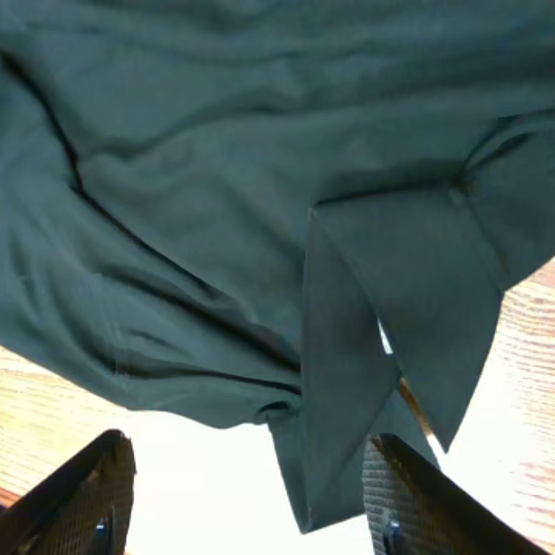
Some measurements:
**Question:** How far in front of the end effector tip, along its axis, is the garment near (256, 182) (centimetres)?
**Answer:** 19.3 centimetres

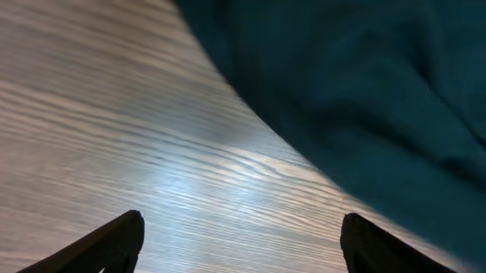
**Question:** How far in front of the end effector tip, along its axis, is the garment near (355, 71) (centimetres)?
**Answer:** 10.3 centimetres

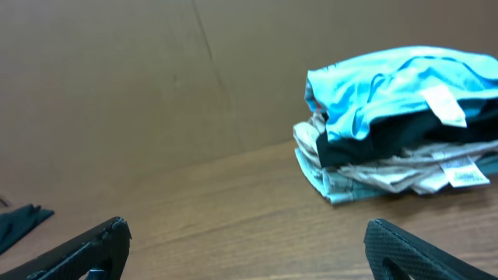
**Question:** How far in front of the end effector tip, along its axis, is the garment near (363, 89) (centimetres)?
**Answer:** 26.0 centimetres

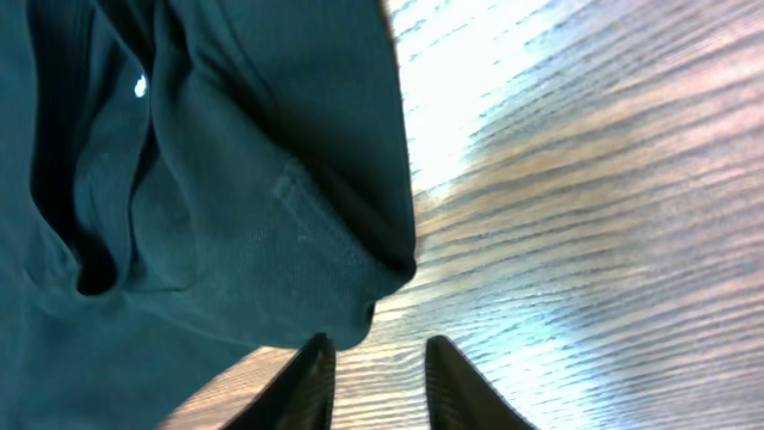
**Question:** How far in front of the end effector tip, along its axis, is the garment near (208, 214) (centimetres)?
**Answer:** 9.1 centimetres

